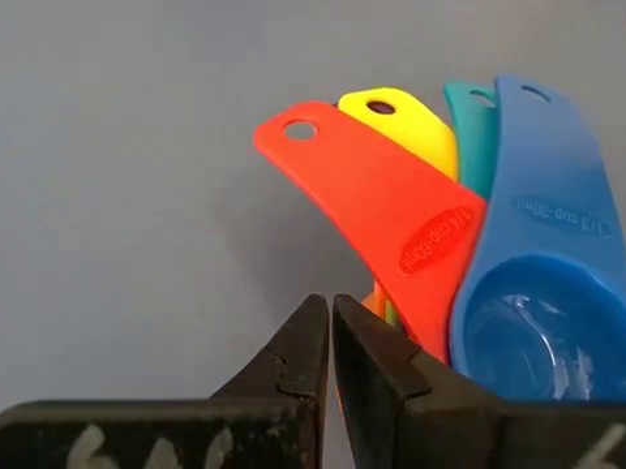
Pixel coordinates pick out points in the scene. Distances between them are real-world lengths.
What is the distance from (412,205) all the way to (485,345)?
3.7cm

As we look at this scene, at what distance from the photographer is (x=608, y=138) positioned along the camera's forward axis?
22.5 centimetres

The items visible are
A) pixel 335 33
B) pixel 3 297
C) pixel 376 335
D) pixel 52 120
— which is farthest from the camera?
pixel 335 33

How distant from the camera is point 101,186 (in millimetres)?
147

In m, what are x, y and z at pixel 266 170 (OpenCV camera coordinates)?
(-0.019, -0.025, 0.167)

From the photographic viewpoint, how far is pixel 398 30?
0.213 metres

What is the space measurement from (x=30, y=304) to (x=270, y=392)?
0.109 m

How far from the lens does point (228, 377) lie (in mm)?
137

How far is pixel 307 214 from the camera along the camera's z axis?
6.48 inches

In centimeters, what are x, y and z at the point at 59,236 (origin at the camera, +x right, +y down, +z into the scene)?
(-8.6, 0.1, 13.8)

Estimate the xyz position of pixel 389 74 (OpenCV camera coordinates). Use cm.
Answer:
(3.6, -7.5, 20.1)

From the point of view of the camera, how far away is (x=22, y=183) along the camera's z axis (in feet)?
0.460

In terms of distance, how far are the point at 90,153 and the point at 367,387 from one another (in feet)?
0.432

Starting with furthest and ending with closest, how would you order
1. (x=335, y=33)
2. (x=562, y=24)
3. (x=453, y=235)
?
(x=562, y=24)
(x=335, y=33)
(x=453, y=235)

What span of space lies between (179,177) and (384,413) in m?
0.120

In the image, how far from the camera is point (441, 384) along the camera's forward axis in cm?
6.2

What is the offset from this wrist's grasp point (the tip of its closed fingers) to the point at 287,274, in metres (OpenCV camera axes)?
(-0.014, -0.006, 0.045)

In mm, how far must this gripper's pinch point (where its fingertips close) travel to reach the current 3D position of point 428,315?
28

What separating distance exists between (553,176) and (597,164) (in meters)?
0.018

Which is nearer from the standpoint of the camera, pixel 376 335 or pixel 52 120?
pixel 376 335

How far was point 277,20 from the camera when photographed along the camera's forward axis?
7.67 inches

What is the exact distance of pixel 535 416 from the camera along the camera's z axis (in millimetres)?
36

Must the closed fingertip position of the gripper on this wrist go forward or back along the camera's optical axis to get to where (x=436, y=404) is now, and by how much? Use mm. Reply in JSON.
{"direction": "back", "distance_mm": 53}

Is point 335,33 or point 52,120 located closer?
point 52,120

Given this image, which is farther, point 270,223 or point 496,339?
point 270,223

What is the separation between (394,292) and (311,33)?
0.152 m

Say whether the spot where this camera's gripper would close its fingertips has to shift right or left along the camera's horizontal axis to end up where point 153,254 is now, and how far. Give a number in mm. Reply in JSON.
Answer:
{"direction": "left", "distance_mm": 60}
